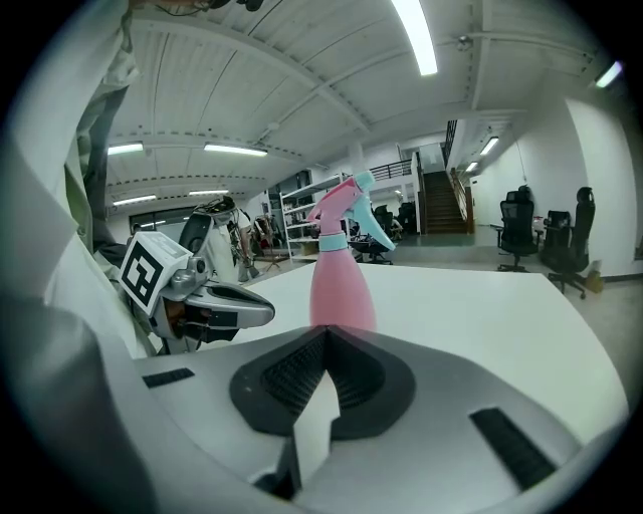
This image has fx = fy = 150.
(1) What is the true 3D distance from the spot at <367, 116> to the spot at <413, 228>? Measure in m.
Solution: Approximately 3.20 m.
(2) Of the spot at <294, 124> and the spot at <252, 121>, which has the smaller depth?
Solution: The spot at <252, 121>.
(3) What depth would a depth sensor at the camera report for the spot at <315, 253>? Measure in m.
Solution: Approximately 4.00 m.
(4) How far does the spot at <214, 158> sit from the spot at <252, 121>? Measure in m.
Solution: Approximately 1.34 m.
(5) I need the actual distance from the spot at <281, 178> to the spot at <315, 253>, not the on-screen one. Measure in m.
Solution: Approximately 2.45 m.
